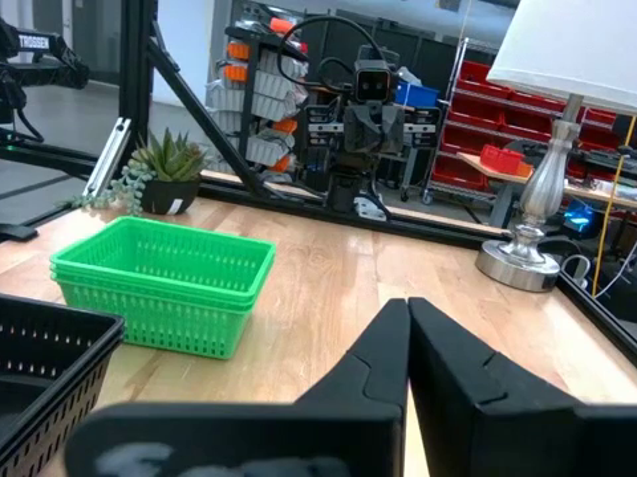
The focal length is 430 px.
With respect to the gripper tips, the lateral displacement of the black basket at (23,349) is 9 in to the left.
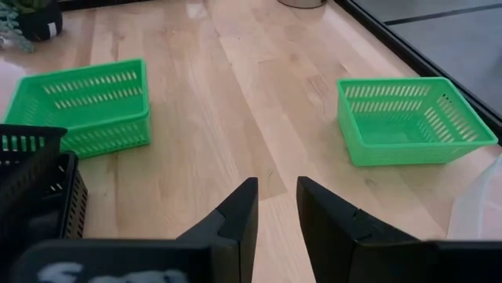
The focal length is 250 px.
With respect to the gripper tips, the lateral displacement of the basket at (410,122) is 8 in to the right.
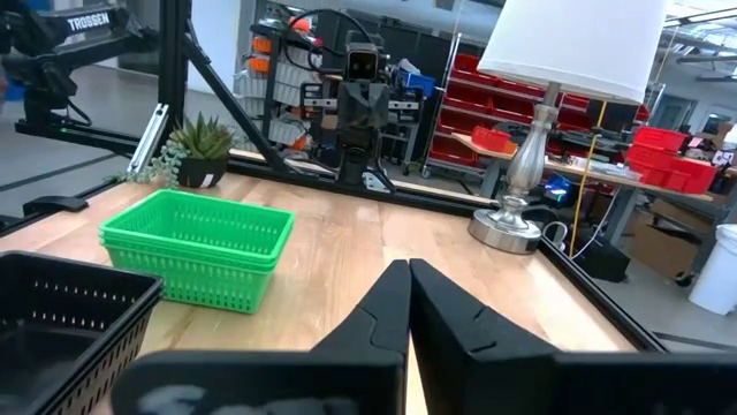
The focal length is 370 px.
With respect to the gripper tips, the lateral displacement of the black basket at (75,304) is 9 in to the left.
